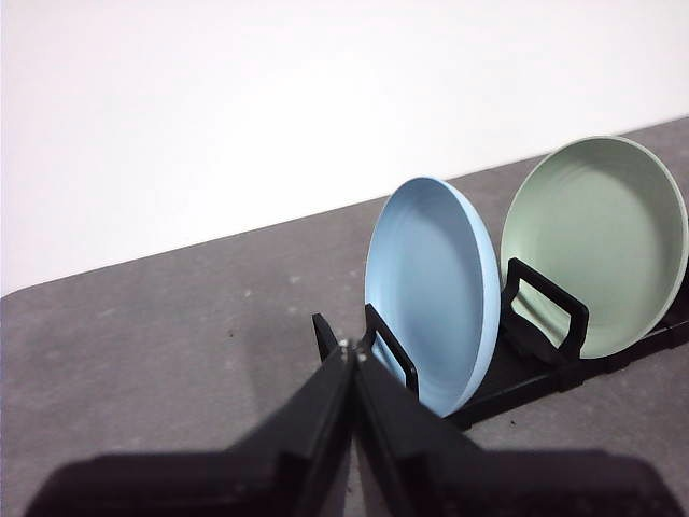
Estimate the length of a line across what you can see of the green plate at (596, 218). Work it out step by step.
Actual span ≈ 17.7 cm
Opposite edges: (533, 170), (668, 307)
Span in the image = √((668 - 533)² + (307 - 170)²) = 192 px
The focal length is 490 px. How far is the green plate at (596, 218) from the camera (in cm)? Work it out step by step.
Distance from the camera = focal length · actual span / span in the image = 490 · 17.7 / 192 = 45.2 cm
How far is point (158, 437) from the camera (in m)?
0.45
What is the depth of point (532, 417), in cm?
41.3
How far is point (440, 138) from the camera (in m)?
0.85
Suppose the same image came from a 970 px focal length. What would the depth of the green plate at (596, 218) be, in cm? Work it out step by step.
Distance from the camera = focal length · actual span / span in the image = 970 · 17.7 / 192 = 89.4 cm
